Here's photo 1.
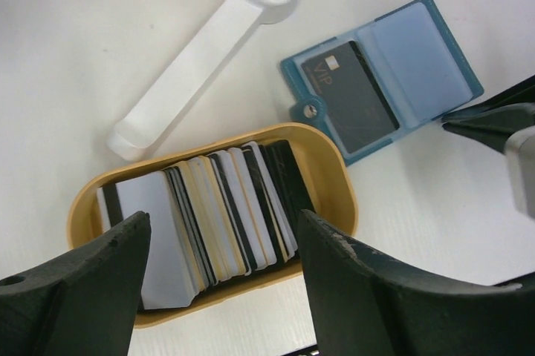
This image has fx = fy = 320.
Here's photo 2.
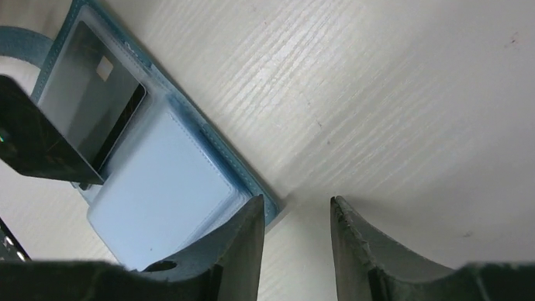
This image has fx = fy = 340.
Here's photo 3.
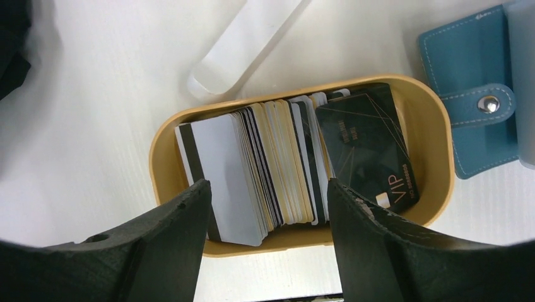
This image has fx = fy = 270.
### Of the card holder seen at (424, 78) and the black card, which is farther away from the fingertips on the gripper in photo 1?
The card holder.

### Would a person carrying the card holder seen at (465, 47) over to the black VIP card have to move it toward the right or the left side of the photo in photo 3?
Left.

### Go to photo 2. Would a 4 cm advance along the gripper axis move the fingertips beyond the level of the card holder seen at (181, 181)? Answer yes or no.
Yes.

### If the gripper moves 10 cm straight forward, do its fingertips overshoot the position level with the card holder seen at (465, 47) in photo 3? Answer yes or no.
Yes.

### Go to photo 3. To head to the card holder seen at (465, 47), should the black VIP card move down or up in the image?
Up.

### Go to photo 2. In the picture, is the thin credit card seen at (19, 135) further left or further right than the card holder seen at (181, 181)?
Left.

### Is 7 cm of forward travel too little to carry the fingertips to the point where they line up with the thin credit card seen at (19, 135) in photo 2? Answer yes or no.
No.

